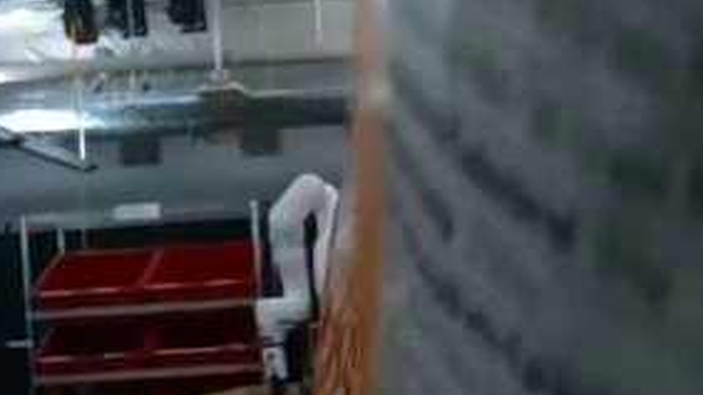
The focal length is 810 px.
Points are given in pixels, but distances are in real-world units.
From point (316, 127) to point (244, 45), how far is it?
660 mm

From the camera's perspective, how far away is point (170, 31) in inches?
201.49

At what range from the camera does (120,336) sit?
14.098 feet

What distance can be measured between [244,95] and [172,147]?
0.551 m

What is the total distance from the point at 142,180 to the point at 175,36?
35.33 inches

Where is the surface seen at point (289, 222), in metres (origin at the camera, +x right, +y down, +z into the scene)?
(-0.199, 0.087, 2.685)

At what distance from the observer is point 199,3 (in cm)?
512.2

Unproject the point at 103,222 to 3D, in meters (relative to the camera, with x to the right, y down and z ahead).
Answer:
(-1.522, 0.167, 5.140)

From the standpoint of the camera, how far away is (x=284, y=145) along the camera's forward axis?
201.36 inches

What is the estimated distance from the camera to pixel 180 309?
431.7 cm

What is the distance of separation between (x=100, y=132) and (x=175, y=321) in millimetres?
1493

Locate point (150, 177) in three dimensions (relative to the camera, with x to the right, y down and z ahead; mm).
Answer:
(-1231, -108, 5154)

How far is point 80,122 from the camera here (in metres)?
5.166

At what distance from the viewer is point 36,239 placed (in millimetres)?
5073

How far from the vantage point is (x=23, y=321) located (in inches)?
177.17

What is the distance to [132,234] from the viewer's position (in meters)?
5.092

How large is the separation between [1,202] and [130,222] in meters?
0.801
